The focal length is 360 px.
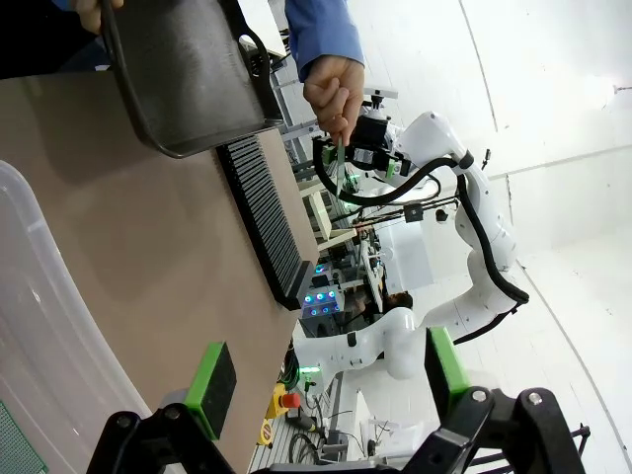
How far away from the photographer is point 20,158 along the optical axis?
0.241 meters

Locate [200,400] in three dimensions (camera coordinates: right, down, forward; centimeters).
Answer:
(-3.9, 5.3, 10.9)

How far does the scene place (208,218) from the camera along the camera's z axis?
0.563m

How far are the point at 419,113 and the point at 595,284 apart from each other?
10.232 feet

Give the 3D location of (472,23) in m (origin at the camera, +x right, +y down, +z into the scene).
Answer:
(1.822, -2.546, 3.338)

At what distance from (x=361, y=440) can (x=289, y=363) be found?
20.35 inches

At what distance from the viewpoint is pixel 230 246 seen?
617 millimetres

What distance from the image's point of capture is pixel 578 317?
3.208m

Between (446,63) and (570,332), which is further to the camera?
(446,63)

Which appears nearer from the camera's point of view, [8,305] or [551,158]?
[8,305]

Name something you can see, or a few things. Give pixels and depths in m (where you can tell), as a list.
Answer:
- rack [262, 211]: 0.735 m
- box wall [39, 327]: 0.202 m
- flat tray [189, 69]

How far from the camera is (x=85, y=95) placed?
0.332 meters

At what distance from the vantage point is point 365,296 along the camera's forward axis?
313.3 cm

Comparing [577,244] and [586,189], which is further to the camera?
[577,244]

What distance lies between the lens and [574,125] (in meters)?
3.680

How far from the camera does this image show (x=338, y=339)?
1051 millimetres

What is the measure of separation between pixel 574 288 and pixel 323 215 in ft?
11.658

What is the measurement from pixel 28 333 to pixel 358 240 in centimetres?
248.4
